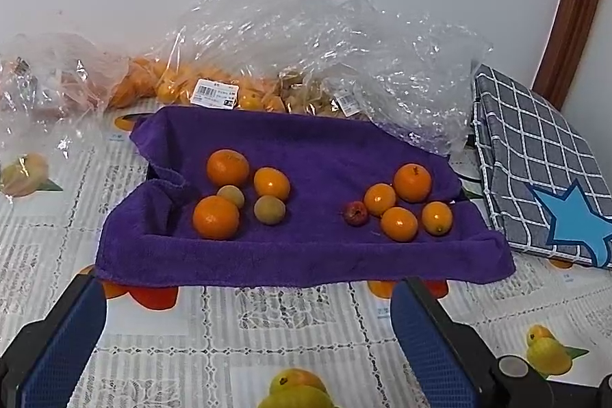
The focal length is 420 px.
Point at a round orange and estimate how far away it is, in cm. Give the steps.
Pixel: (226, 166)
Edge pixels: (206, 168), (249, 168)
Size in pixels = 249 − 206 = 43 px
Real size ≈ 4.2 cm
Depth = focal length × real size / size in pixels = 420 × 4.2 / 43 = 41.0 cm
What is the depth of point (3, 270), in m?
0.308
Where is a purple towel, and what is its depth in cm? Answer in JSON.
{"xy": [150, 244], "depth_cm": 31.5}
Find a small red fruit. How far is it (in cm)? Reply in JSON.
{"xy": [356, 213], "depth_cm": 39.8}
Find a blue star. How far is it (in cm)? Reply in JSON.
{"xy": [576, 222], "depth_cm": 41.1}
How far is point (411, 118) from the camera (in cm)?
51.1
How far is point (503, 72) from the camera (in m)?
0.691
